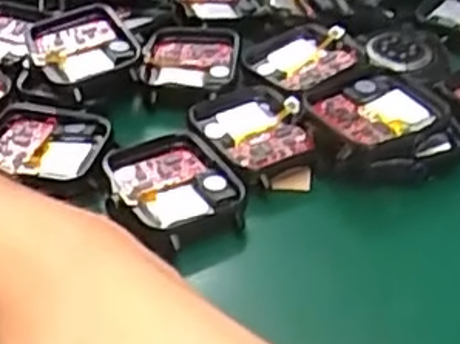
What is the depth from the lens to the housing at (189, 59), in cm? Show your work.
Edge pixels: (142, 55), (238, 61)
Physical size parallel to the image plane ≈ 3.7 cm
Size in pixels = √((238 − 142)² + (61 − 55)²) = 96 px
Focal length ≈ 870 px
Distance from the camera = focal length × physical size ÷ size in pixels = 870 × 3.7 ÷ 96 = 33.5 cm
